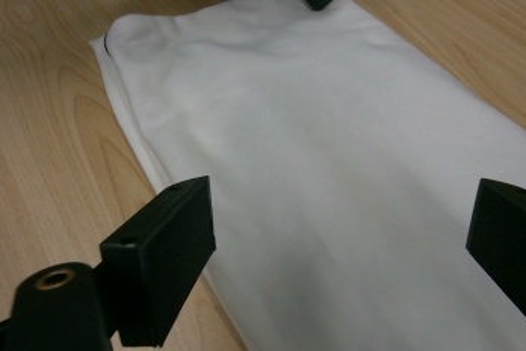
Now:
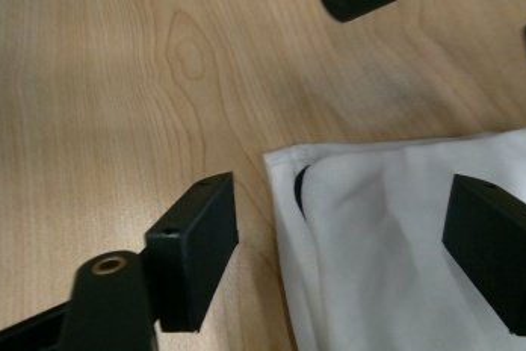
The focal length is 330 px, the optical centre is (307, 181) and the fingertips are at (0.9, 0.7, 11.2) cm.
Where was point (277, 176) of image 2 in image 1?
[97, 48]
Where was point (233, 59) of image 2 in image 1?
[56, 8]
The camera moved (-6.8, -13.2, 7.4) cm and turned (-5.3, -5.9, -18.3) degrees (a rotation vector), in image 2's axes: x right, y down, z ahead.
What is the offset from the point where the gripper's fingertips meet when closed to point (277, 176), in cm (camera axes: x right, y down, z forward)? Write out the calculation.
In image 1: (97, 48)
Lens distortion: small
Without the rotation = (97, 48) rotated by (5.3, 5.9, 18.3) degrees = (188, -35)
Disparity in y = -35 − 176 = -211 px
Pixels from centre = -35 − 181 = -216 px
Depth = (focal length × move down − pixels from centre × move ahead) ÷ disparity = (330 × (-13.2) − (-216) × 7.4) ÷ (-211) = (-4356 − (-1598.4)) ÷ (-211) = -2757.6 ÷ (-211) = 13.1 cm
Right of the camera = (x − centre x) × depth ÷ focal length = (277 − 307) × 13.1 ÷ 330 = -1.2 cm
Down from the camera = (y − centre y) × depth ÷ focal length = (176 − 181) × 13.1 ÷ 330 = -0.2 cm
Offset = (right, down, depth) − fingertips = (-1.2, -0.2, 13.1) − (0.9, 0.7, 11.2) = (-2.1, -0.9, 1.9) cm
Would closing now pinch that exact spot? no
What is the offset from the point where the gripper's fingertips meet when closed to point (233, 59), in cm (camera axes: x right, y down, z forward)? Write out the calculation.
In image 1: (56, 8)
Lens distortion: small
Without the rotation = (56, 8) rotated by (5.3, 5.9, 18.3) degrees = (161, -87)
Disparity in y = -87 − 59 = -146 px
Pixels from centre = -87 − 181 = -268 px
Depth = (focal length × move down − pixels from centre × move ahead) ÷ disparity = (330 × (-13.2) − (-268) × 7.4) ÷ (-146) = (-4356 − (-1983.2)) ÷ (-146) = -2372.8 ÷ (-146) = 16.3 cm
Right of the camera = (x − centre x) × depth ÷ focal length = (233 − 307) × 16.3 ÷ 330 = -3.7 cm
Down from the camera = (y − centre y) × depth ÷ focal length = (59 − 181) × 16.3 ÷ 330 = -6.0 cm
Offset = (right, down, depth) − fingertips = (-3.7, -6.0, 16.3) − (0.9, 0.7, 11.2) = (-4.6, -6.7, 5.1) cm
Would closing now pinch that exact spot? no
